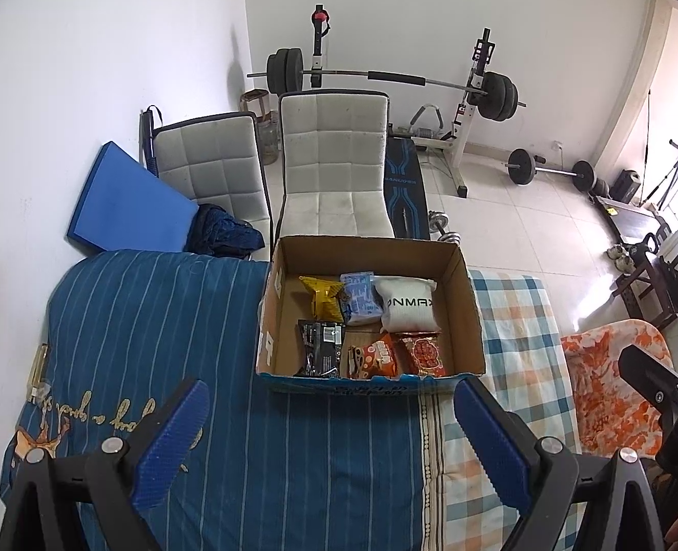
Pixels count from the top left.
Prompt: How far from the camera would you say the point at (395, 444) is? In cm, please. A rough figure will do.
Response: 44 centimetres.

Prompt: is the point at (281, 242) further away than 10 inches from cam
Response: Yep.

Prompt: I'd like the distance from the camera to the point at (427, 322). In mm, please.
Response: 513 millimetres.

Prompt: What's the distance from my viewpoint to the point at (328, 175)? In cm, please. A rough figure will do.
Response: 116 centimetres.

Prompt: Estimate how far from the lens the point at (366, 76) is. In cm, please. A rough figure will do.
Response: 154 centimetres.

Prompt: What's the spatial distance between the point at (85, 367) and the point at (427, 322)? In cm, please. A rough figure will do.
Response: 65 centimetres.

